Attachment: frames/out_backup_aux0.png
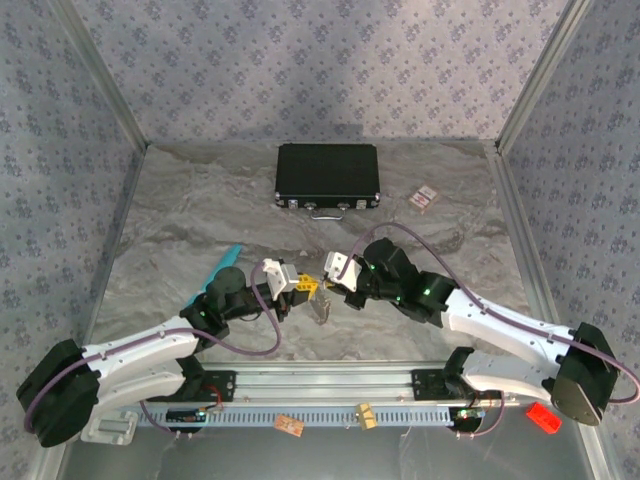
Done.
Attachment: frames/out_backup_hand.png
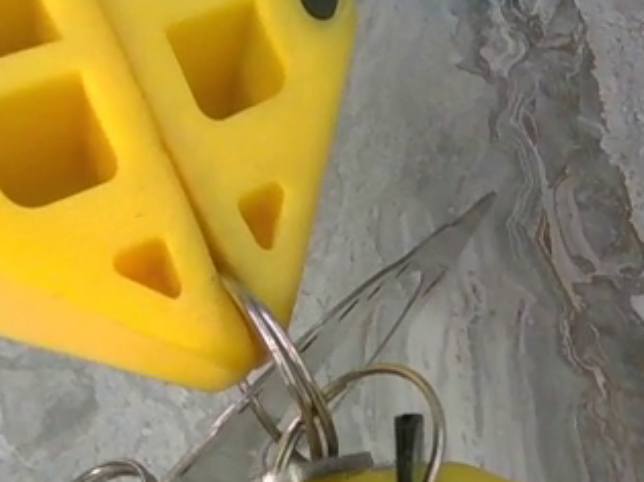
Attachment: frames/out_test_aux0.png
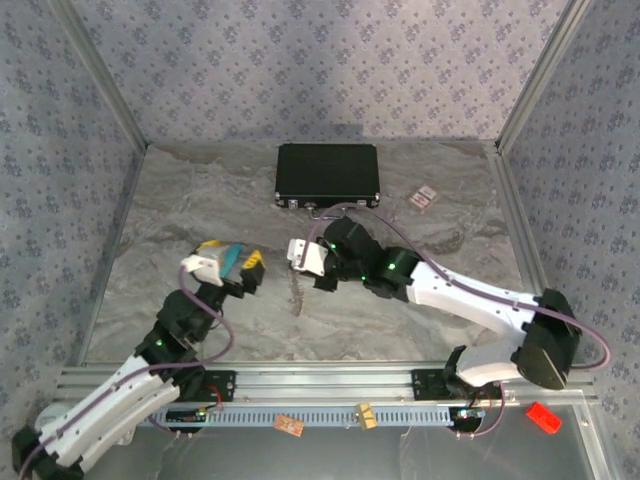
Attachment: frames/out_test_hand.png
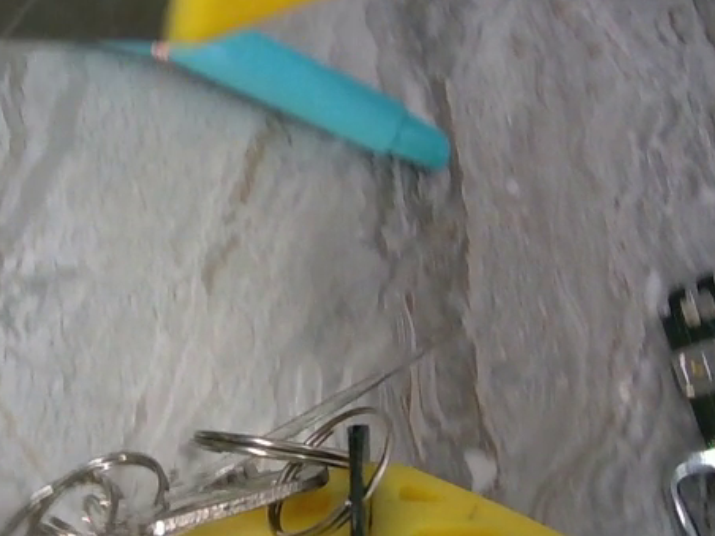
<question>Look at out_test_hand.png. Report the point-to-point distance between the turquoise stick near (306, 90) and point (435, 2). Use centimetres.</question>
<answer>Between the turquoise stick near (306, 90) and point (435, 2), the distance is 16.5 cm.</answer>
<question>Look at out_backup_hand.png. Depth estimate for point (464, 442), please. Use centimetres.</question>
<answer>The range from the camera to point (464, 442) is 27.0 cm.</answer>
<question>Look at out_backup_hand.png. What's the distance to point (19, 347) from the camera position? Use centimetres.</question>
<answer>In camera coordinates, point (19, 347) has a depth of 27.0 cm.</answer>
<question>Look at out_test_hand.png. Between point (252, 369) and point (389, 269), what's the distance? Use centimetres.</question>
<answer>The 3D distance between point (252, 369) and point (389, 269) comes to 9.5 cm.</answer>
